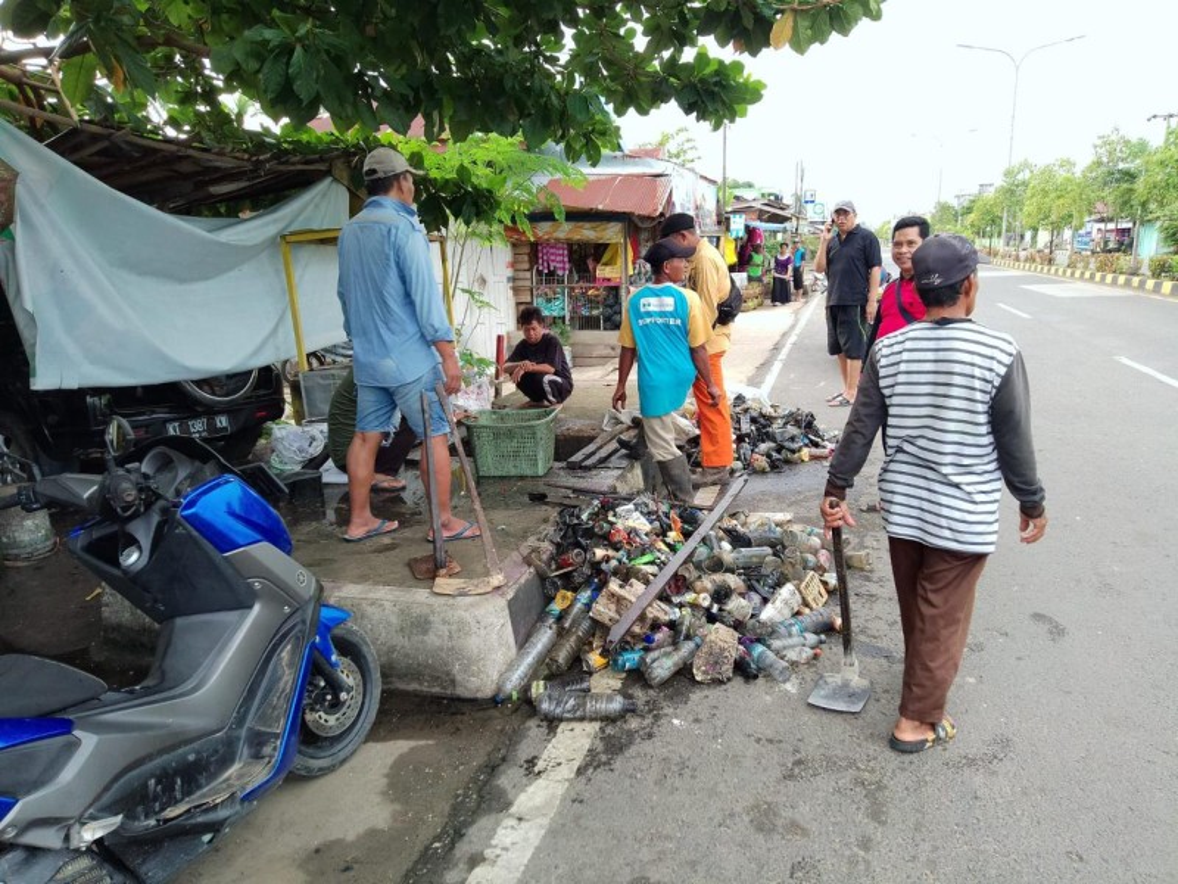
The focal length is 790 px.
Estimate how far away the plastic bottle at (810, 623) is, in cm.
383.8
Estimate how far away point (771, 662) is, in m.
3.51
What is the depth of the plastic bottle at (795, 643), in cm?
368.9
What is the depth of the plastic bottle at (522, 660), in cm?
357.0
